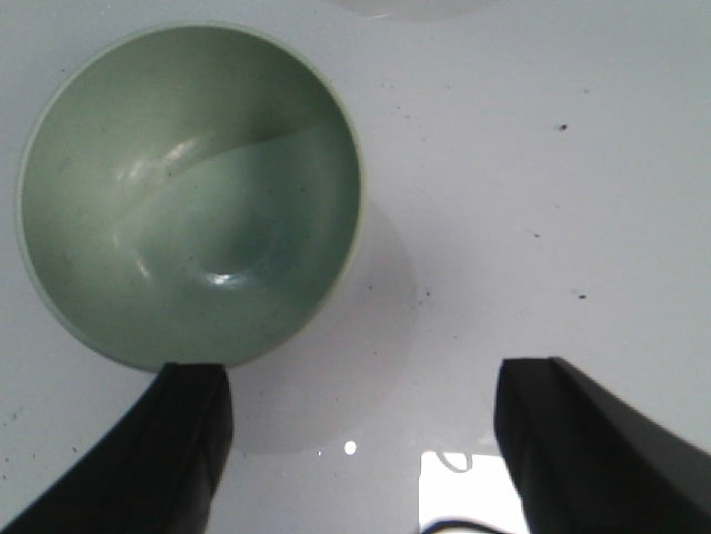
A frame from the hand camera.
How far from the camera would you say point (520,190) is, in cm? 26.5cm
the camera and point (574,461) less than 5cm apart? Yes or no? no
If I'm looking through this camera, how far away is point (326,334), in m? 0.259m
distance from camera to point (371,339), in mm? 258mm
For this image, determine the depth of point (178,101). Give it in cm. 24.6cm
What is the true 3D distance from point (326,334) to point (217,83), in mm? 123mm
